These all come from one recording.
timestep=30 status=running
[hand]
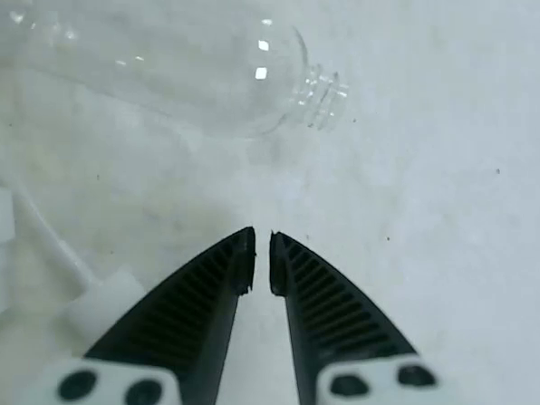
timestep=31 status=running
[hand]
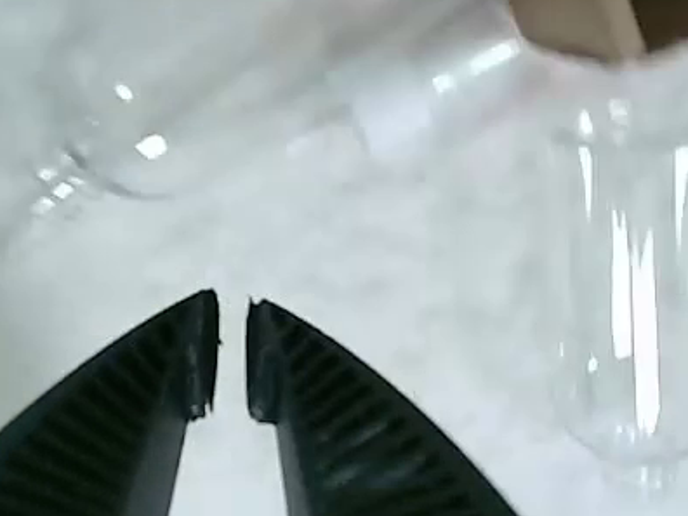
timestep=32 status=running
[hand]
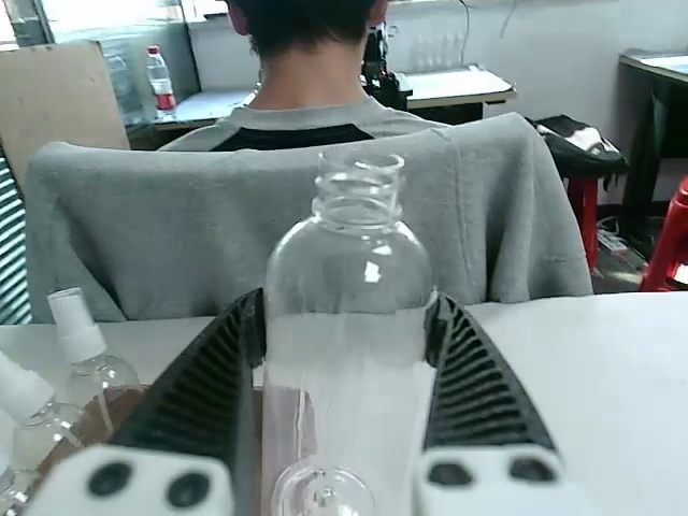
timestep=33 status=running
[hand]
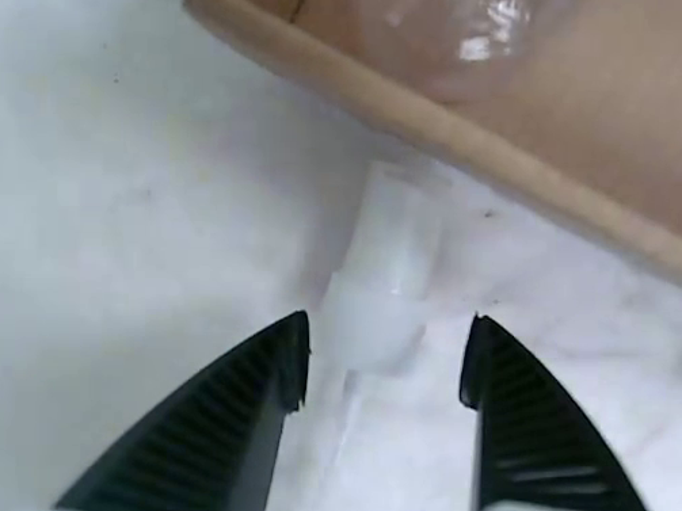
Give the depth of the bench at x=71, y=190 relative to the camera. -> 15.6 cm, roughly.
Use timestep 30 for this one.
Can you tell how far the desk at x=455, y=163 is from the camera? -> It's roughly 16.3 cm from the lens.
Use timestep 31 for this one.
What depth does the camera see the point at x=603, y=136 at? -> 20.7 cm or so.
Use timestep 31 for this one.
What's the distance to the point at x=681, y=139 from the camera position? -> I'd say 21.0 cm.
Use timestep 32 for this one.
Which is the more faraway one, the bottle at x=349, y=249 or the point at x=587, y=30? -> Looks like the point at x=587, y=30.
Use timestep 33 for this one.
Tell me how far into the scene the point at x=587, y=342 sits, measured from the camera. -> The camera is 14.3 cm from the point at x=587, y=342.
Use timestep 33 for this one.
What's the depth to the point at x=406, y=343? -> Roughly 14.6 cm.
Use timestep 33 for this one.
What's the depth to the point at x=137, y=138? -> Estimated at 15.3 cm.
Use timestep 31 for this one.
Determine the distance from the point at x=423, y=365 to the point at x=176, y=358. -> About 11.9 cm, straight-line.
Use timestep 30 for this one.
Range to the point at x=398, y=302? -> About 15.8 cm from the camera.
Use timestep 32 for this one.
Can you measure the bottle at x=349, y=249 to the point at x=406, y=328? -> It's about 2.6 cm.
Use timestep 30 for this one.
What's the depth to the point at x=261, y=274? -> It's 15.4 cm away.
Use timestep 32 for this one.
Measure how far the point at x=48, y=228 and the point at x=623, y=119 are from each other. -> Looks like 236.2 cm.
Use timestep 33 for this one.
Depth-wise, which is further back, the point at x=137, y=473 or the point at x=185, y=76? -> It's the point at x=185, y=76.
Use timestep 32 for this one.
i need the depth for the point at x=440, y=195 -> Its depth is about 45.8 cm.
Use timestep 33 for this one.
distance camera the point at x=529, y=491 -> 8.4 cm or so.
